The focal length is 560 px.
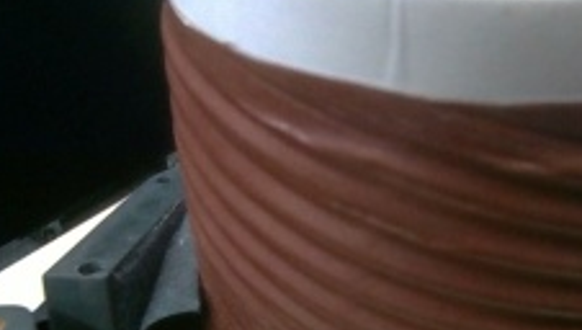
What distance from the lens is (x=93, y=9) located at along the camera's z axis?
4.012ft

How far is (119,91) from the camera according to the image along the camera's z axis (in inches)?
53.07

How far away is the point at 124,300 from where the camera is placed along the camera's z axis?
0.069 m

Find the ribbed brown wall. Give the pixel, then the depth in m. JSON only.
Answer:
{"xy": [485, 282], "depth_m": 0.047}

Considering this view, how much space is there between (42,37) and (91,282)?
1.207m

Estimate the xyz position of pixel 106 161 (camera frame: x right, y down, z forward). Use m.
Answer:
(-0.414, -0.010, 1.369)

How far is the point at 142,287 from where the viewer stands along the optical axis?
73mm

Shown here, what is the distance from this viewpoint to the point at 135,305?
0.071 metres

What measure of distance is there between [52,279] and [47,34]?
3.960ft

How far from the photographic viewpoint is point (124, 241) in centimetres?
7.5

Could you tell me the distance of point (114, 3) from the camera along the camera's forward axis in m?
1.260

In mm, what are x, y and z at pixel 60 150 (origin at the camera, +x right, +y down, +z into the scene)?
(-474, -31, 1264)

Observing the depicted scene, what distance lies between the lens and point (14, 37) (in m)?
1.114
